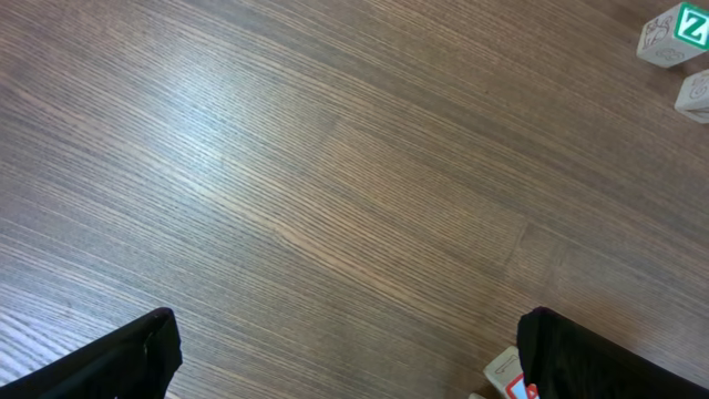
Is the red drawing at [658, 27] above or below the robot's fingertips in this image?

above

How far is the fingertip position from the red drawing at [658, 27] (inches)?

approximately 13.5 inches

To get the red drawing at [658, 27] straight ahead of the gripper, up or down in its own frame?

up

